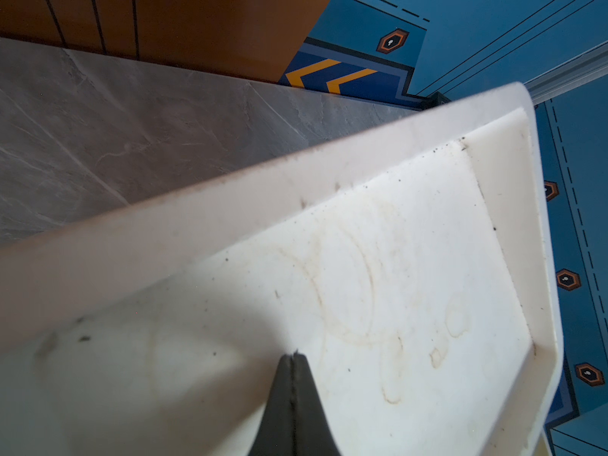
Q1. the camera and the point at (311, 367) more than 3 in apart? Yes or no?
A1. yes

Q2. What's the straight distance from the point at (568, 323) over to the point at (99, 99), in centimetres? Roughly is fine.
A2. 98

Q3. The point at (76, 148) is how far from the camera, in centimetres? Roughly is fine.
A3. 26

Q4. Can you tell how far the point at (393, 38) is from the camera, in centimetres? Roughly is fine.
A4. 38

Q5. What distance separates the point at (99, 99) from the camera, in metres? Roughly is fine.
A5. 0.28

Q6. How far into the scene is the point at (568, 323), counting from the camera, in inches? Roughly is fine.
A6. 24

